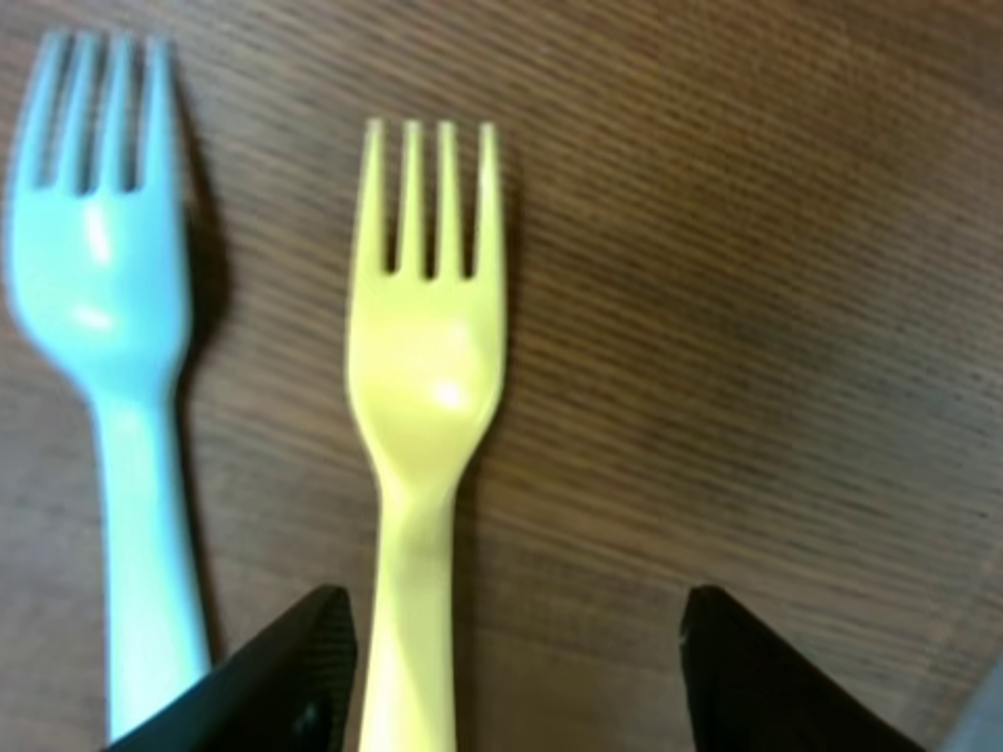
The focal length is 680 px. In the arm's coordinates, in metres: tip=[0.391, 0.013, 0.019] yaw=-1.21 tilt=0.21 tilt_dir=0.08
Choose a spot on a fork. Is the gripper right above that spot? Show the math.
Fork: pixel (425, 310)
Where the gripper would land: (511, 515)
Gap right in the picture ≈ -0.015 m
Gap up in the picture ≈ 0.040 m
Picture right, in the arm's axes = (cos(yaw), sin(yaw)) = (cos(-1.21), sin(-1.21)) = (0.353, -0.936)
Picture up, in the arm's axes = (-sin(yaw), cos(yaw)) = (0.936, 0.353)
Move = gap right · picture right + gap up · picture up = -0.015 · (0.353, -0.936) + 0.040 · (0.936, 0.353) = (0.032, 0.028) m
Goal = tip + move = (0.391, 0.013) + (0.032, 0.028) = (0.423, 0.041) m
Distance to move = √(0.032² + 0.028²) = 0.043 m
Lined up (within 0.02 m)? 0.043 ≥ 0.02, so no
